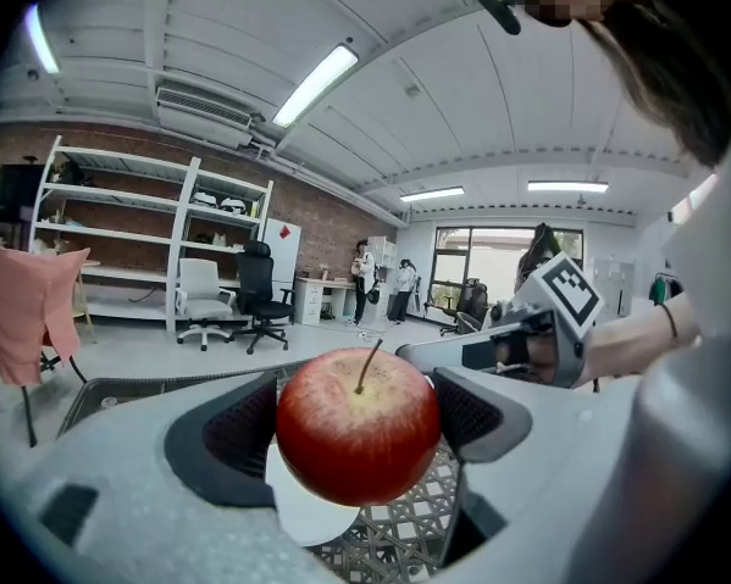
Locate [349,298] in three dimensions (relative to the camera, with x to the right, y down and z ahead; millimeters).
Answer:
(-325, 127, 3776)

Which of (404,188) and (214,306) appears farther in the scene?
(404,188)

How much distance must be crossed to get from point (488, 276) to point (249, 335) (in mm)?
4854

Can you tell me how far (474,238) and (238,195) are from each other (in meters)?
4.984

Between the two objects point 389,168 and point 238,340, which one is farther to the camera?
point 389,168

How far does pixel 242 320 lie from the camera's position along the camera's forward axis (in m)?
1.968

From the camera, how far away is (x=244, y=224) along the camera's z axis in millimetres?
2228

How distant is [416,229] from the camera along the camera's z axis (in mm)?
4986

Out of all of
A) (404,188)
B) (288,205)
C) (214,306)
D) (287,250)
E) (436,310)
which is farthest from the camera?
(436,310)

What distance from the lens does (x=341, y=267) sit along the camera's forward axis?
3.973 m

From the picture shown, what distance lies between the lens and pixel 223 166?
76.84 inches

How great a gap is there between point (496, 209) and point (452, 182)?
1406mm

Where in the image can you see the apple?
[358, 427]

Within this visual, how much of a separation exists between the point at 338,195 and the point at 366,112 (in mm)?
1889

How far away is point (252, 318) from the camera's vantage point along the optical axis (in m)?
2.157

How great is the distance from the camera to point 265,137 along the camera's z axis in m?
1.939

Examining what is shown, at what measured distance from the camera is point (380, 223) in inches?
186.65

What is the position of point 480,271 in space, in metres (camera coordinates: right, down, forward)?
(2.792, -0.482, 4.089)
